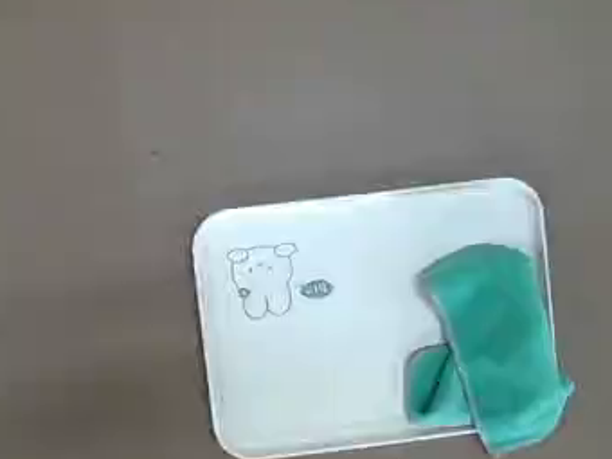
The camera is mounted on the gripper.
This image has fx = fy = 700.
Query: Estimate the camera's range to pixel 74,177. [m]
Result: 0.585 m
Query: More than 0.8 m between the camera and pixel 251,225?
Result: nope
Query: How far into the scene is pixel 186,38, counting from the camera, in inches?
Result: 23.3 in
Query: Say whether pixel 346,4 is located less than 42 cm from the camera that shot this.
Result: nope
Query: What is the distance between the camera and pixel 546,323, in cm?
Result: 60.3 cm
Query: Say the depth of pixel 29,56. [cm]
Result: 57.6 cm
